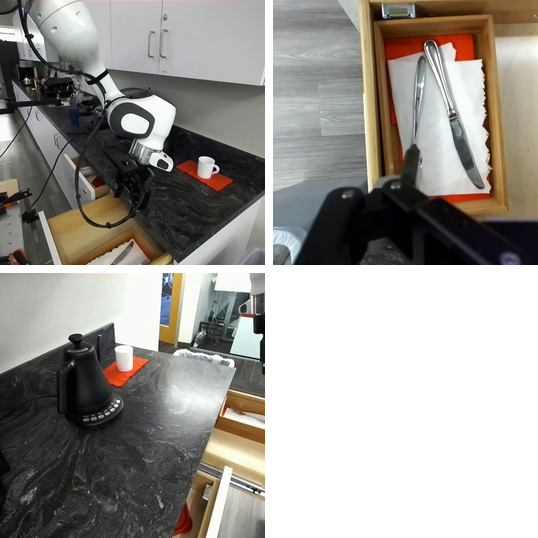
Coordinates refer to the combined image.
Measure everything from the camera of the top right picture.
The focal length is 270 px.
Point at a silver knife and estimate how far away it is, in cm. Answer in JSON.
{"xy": [445, 95], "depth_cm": 38.9}
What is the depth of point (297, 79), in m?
1.080
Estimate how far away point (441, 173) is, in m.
0.390
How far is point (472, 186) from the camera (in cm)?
39.1
